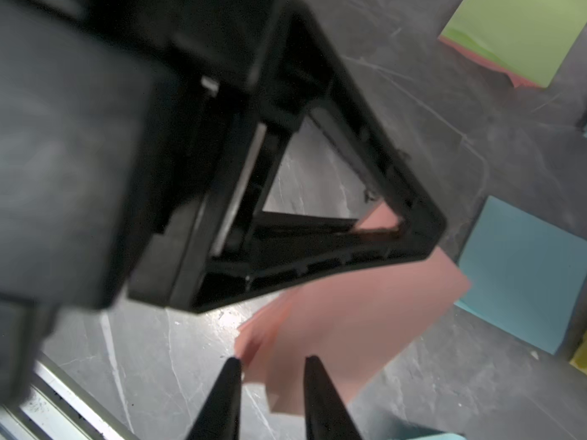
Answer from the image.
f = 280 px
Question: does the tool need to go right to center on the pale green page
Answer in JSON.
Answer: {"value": true}

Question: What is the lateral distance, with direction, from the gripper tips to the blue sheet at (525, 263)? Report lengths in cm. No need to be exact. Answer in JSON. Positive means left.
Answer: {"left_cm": -18}

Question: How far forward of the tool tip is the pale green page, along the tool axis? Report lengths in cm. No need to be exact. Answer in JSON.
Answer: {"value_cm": 17}

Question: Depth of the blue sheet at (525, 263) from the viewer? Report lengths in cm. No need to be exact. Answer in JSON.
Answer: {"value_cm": 20}

